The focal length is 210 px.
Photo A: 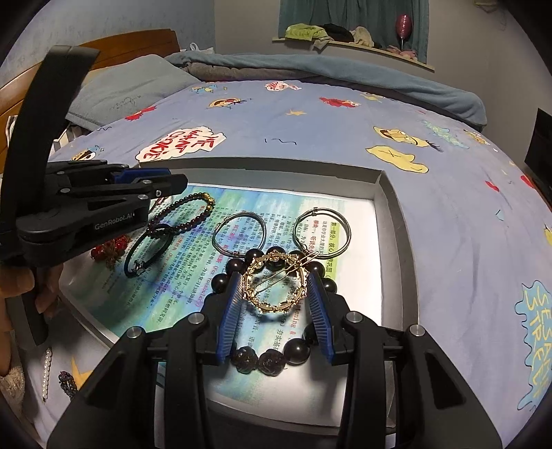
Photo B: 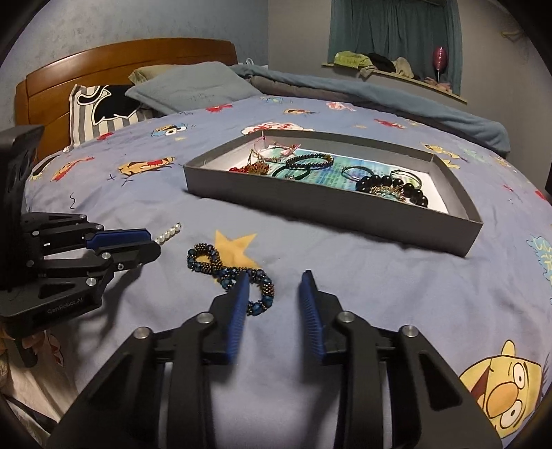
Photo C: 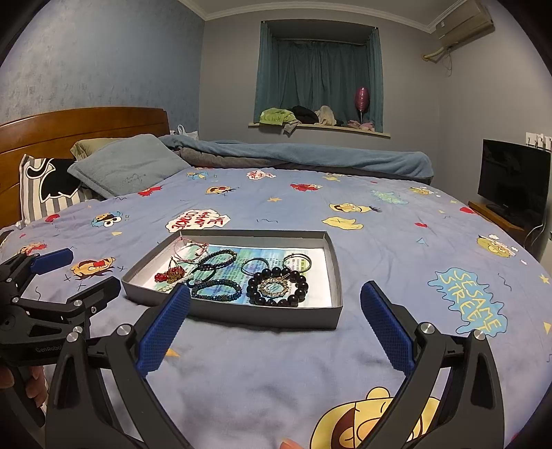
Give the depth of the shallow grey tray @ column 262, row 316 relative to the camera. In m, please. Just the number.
0.211
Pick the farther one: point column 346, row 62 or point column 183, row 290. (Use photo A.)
point column 346, row 62
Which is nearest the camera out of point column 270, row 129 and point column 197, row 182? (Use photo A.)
point column 197, row 182
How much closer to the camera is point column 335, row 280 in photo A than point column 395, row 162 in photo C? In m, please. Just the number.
0.919
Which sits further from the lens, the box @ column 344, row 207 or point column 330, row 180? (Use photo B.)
point column 330, row 180
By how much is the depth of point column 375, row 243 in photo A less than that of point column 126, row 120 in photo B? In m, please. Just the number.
0.516
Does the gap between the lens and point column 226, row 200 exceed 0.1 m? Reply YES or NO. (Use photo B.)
YES
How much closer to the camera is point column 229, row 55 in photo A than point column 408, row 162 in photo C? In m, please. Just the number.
0.146
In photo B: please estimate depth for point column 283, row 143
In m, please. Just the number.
0.336
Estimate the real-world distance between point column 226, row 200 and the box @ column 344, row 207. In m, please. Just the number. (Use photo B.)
0.111
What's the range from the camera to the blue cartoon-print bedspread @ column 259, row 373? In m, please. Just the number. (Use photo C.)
0.161
